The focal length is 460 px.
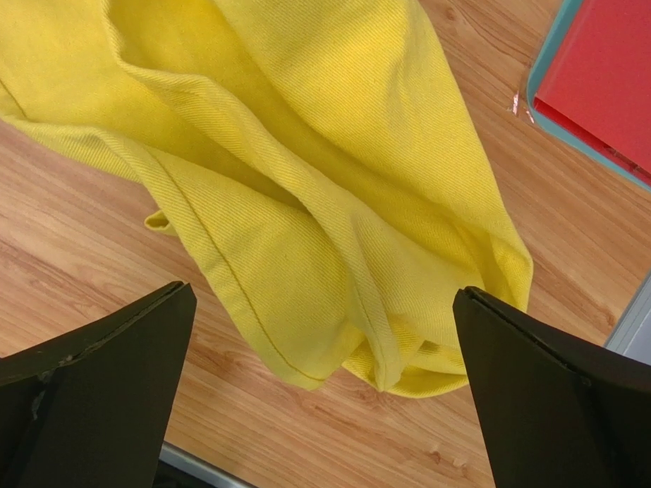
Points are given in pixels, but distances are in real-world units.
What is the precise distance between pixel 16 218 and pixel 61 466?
0.867 feet

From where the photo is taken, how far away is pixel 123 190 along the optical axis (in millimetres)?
296

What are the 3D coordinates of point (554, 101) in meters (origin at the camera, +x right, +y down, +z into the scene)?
(0.164, -0.102, 0.323)

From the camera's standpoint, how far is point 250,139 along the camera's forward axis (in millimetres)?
220

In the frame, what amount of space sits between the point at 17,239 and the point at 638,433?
1.086 feet

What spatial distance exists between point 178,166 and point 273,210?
46 millimetres

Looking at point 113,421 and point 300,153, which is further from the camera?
point 300,153

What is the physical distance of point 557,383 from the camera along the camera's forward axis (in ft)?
0.27

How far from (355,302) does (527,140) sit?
20.6cm

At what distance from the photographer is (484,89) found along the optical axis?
33.2cm

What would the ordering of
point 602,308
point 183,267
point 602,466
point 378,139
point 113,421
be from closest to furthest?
point 602,466 → point 113,421 → point 378,139 → point 183,267 → point 602,308

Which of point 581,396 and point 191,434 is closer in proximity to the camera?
point 581,396

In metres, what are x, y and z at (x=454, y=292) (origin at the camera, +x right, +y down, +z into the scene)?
(0.073, 0.027, 0.259)

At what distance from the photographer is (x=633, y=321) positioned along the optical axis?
402mm

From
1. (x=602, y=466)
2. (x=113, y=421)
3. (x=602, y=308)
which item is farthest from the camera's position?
(x=602, y=308)

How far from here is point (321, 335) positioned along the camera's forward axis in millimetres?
241

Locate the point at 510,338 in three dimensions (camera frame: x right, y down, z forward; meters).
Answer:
(0.042, 0.022, 0.104)

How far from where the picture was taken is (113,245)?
299 millimetres

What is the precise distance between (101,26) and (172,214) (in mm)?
158

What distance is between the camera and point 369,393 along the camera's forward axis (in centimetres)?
34.1

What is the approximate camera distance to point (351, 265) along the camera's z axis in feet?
0.72

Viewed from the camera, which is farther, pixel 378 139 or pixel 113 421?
pixel 378 139

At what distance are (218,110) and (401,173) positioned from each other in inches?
4.26
